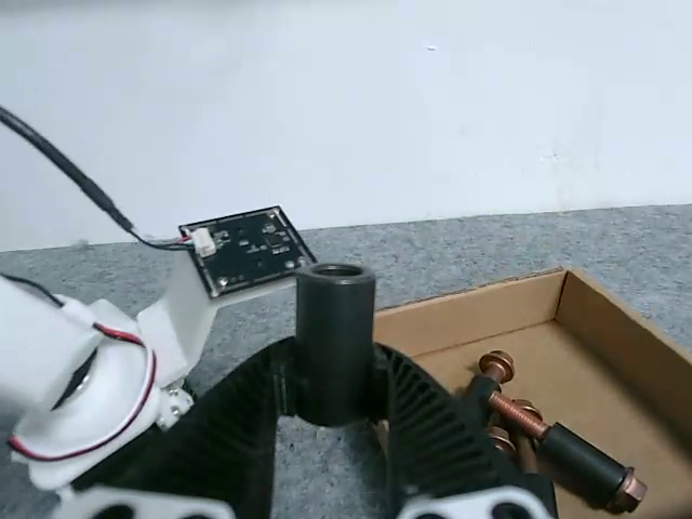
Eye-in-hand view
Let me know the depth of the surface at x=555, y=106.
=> 42.6 centimetres
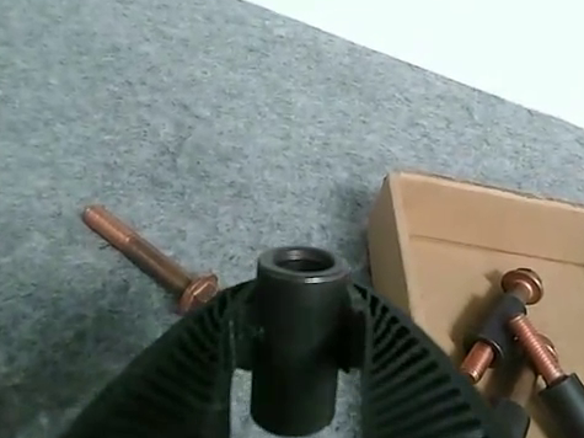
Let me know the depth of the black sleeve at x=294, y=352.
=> 11.6 centimetres
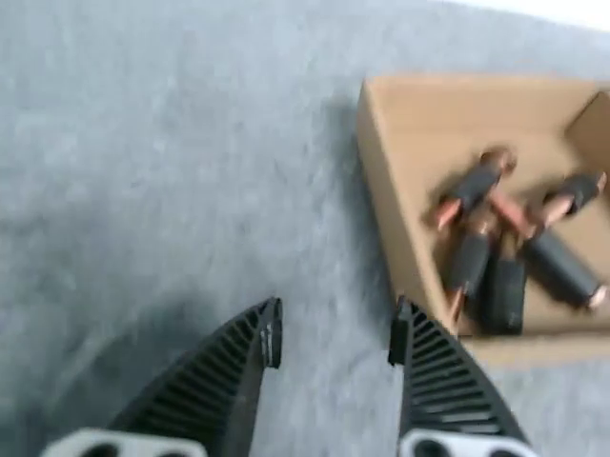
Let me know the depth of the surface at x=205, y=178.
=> 22.8 centimetres
